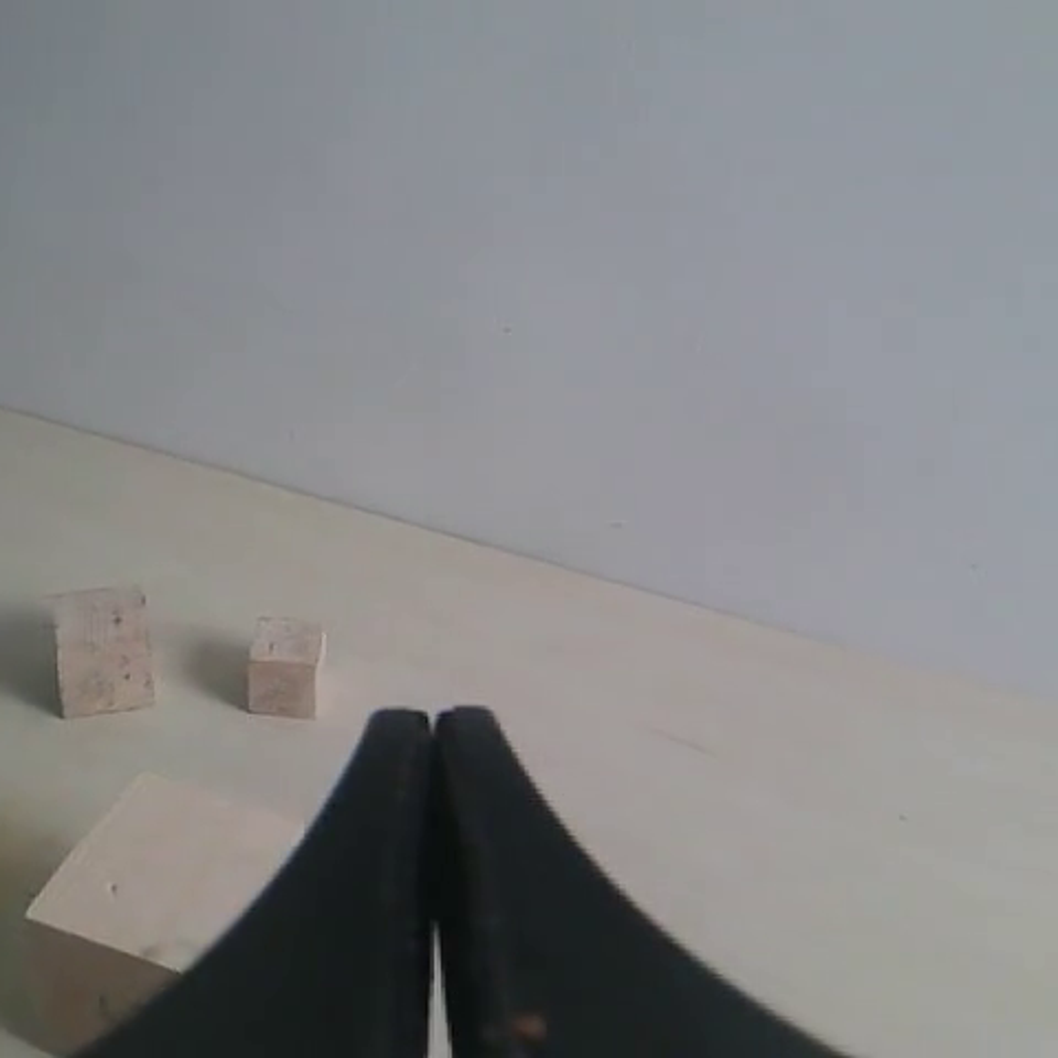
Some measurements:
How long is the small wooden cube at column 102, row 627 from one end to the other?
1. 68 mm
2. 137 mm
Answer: 1
